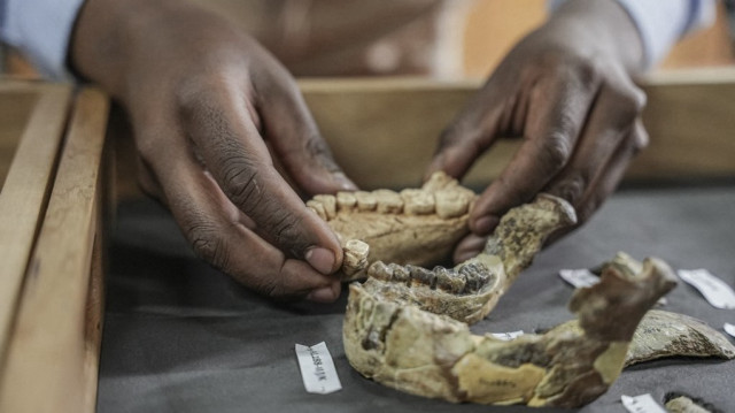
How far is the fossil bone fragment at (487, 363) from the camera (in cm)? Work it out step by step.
Endpoints: (342, 323), (676, 286)
Actual size ≈ 12.9 cm
Apparent size = √((676 − 342)² + (323 − 286)²) = 336 px
Focal length ≈ 1610 px
Distance = focal length × actual size ÷ apparent size = 1610 × 12.9 ÷ 336 = 61.8 cm
